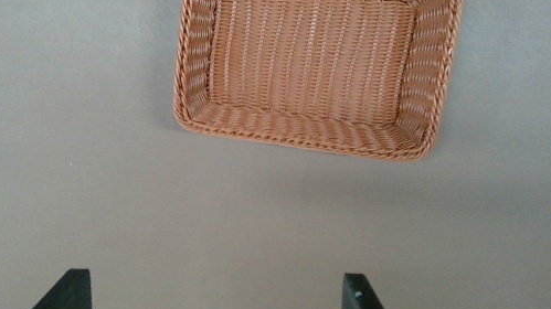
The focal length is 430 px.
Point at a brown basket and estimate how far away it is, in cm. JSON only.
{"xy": [320, 50], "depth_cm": 59.4}
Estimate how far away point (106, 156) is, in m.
0.629
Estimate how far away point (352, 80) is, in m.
0.601
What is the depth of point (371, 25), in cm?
58.7
